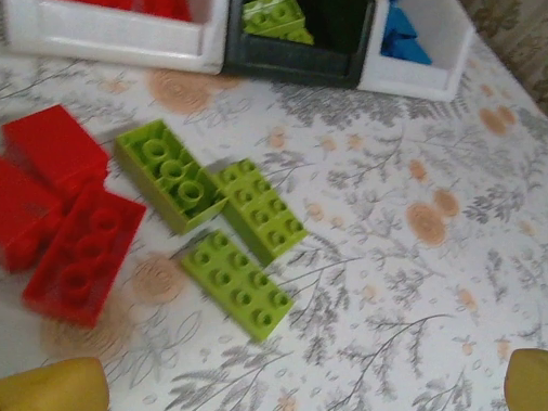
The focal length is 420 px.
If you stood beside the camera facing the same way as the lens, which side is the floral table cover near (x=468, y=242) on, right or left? Right
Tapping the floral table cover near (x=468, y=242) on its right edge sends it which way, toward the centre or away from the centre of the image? Toward the centre
